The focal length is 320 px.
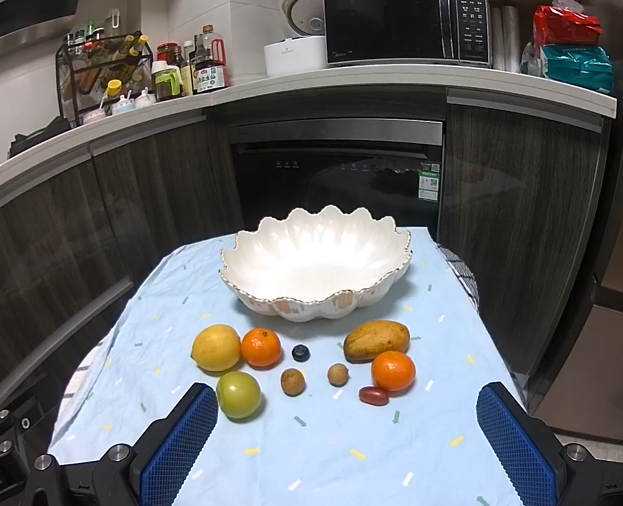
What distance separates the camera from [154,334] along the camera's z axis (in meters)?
0.42

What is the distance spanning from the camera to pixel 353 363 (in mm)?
342

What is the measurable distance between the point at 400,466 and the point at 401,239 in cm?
32.9

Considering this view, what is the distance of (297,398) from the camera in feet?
1.01

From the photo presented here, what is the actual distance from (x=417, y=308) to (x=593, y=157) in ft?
1.53

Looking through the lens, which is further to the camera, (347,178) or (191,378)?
(347,178)

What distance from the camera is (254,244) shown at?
54.3 centimetres

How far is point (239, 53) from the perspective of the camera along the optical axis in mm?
923

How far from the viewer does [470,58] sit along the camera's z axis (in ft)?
1.97

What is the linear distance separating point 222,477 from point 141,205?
68.3 centimetres

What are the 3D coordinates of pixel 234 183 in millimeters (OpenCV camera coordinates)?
(-237, -214, 937)

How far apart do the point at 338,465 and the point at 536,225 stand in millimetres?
586

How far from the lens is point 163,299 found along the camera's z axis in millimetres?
498

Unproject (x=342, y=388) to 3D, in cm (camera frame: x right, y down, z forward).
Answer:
(3.2, 14.3, 31.3)

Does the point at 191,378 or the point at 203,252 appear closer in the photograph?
the point at 191,378

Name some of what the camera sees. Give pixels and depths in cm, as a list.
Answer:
- white scalloped bowl (317, 258): 55.6 cm
- small table (342, 483): 21.4 cm

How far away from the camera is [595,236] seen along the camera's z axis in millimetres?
444

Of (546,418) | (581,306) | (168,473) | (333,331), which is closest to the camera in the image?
(168,473)
